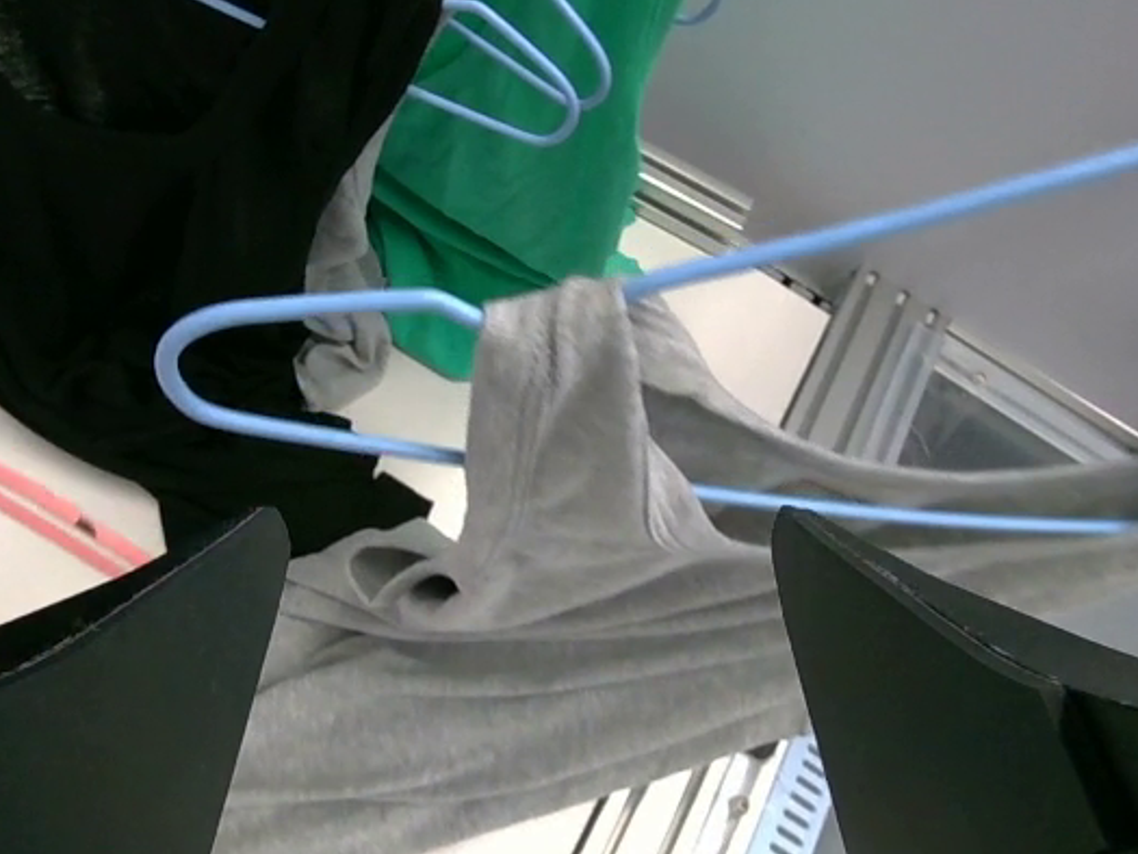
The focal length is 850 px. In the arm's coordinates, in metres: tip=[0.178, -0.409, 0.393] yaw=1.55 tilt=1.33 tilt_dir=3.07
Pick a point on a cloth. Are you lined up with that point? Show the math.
Cloth: at (480, 215)
Spot straight below the gripper: (401, 727)
Error right in the image ~ 0.022 m
Error up in the image ~ 0.283 m
Image right, in the arm's axes = (cos(yaw), sin(yaw)) = (cos(1.55), sin(1.55)) = (0.021, 1.000)
Image up, in the arm's axes = (-sin(yaw), cos(yaw)) = (-1.000, 0.021)
Move = error right * image right + error up * image up = 0.022 * (0.021, 1.000) + 0.283 * (-1.000, 0.021) = (-0.283, 0.028) m
Goal = tip + move = (0.178, -0.409) + (-0.283, 0.028) = (-0.105, -0.381) m
Distance to move = sqrt((-0.283)**2 + 0.028**2) = 0.284 m
Lined up (within 0.02 m)? 0.284 >= 0.02, so no
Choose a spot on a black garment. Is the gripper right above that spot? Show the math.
Black garment: at (85, 157)
Spot straight below the gripper: (401, 727)
Error right in the image ~ -0.166 m
Error up in the image ~ 0.221 m
Image right, in the arm's axes = (cos(yaw), sin(yaw)) = (cos(1.55), sin(1.55)) = (0.021, 1.000)
Image up, in the arm's axes = (-sin(yaw), cos(yaw)) = (-1.000, 0.021)
Move = error right * image right + error up * image up = -0.166 * (0.021, 1.000) + 0.221 * (-1.000, 0.021) = (-0.224, -0.161) m
Goal = tip + move = (0.178, -0.409) + (-0.224, -0.161) = (-0.046, -0.570) m
Distance to move = sqrt((-0.224)**2 + (-0.161)**2) = 0.276 m
Lined up (within 0.02 m)? 0.276 >= 0.02, so no
